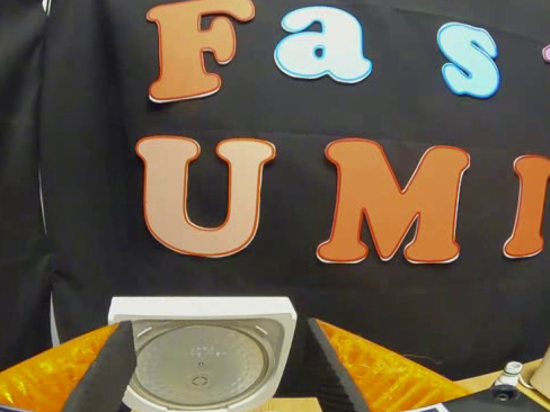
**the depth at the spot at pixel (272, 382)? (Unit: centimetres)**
The range from the camera to the spot at pixel (272, 382) is 48.1 cm.

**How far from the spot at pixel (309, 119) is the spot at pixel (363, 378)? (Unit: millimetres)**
Taking depth into account, the spot at pixel (363, 378) and the spot at pixel (309, 119) are 756 mm apart.

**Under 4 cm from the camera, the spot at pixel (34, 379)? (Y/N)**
N.

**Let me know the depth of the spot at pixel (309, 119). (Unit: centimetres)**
Along the camera's viewing axis, the spot at pixel (309, 119) is 80.6 cm out.

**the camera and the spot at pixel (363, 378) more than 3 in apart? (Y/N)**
Y.

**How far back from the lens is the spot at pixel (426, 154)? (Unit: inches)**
The spot at pixel (426, 154) has a depth from the camera of 31.6 in.

